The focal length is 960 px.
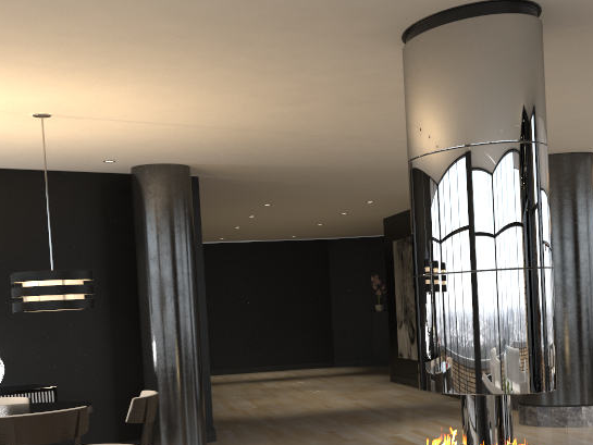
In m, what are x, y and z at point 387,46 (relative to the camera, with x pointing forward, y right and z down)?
(5.32, 0.50, -0.94)

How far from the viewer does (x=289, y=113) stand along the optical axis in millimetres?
7048

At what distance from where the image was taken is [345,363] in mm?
20238

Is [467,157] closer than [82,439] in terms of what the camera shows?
Yes

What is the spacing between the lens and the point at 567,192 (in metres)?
9.46

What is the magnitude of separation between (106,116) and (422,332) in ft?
10.3

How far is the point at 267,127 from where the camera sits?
757 centimetres

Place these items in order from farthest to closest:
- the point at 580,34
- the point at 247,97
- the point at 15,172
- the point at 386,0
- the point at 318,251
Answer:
the point at 318,251 → the point at 15,172 → the point at 247,97 → the point at 580,34 → the point at 386,0

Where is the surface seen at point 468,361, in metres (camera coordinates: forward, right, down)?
(4.52, 0.82, 0.66)

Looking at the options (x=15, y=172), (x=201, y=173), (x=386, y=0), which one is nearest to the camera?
(x=386, y=0)

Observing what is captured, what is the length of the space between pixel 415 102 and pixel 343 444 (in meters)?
5.00

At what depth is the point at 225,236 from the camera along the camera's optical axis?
18.6 metres

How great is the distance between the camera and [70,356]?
361 inches

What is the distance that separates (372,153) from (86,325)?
316 centimetres

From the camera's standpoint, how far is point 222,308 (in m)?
20.0

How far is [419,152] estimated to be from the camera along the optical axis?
4859 mm

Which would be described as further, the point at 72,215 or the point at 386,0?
the point at 72,215

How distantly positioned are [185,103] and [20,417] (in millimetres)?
2297

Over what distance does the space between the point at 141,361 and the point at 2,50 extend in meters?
4.90

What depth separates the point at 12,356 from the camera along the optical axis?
889 cm

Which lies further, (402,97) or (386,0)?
(402,97)

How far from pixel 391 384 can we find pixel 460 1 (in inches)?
447

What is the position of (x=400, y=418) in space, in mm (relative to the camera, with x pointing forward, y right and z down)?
(10839, 1194, 2244)
